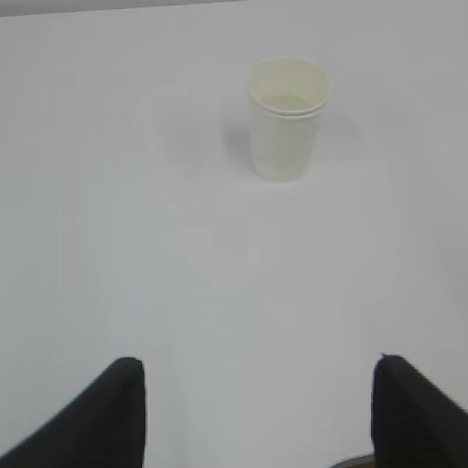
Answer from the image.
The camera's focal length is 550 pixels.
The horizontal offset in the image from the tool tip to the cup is 1.2 inches to the right.
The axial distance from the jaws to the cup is 15.6 inches.
